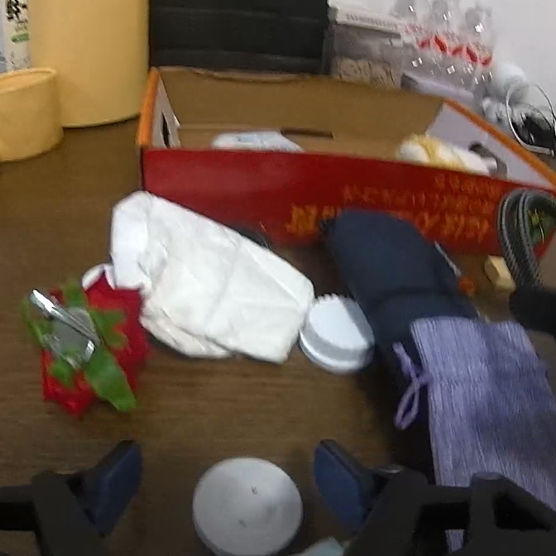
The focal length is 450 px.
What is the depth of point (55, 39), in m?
0.368
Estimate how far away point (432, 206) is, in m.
0.268
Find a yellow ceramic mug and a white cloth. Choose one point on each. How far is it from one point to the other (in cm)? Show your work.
Yellow ceramic mug: at (11, 117), depth ≈ 34.9 cm
White cloth: at (218, 295), depth ≈ 21.9 cm
Offset across the image ≈ 27.5 cm
Depth offset = 34.9 - 21.9 = 13.0 cm
Distance = sqrt(offset across the image^2 + depth offset^2) = sqrt(27.5^2 + 13.0^2) = 30.4 cm
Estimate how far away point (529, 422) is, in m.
0.168
